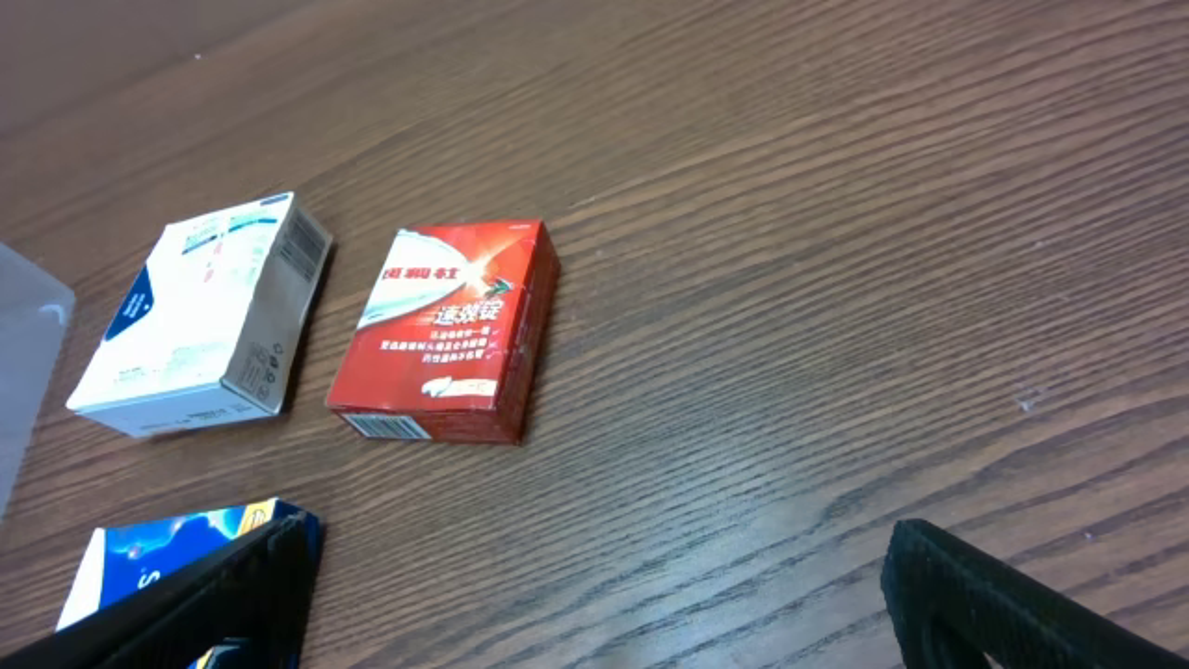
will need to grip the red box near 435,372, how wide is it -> Looks like 7.4 centimeters.
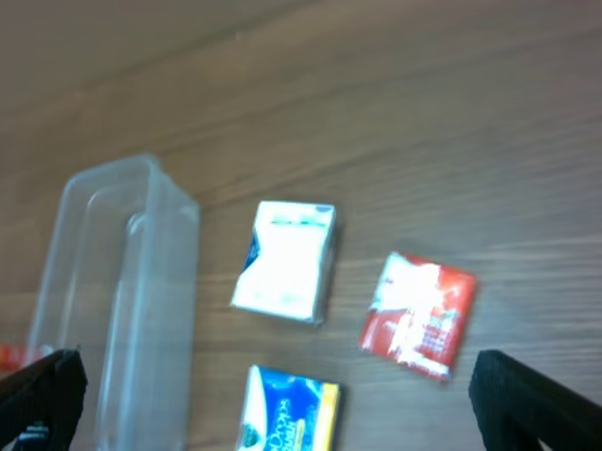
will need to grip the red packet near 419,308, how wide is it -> Looks like 7.3 centimeters.
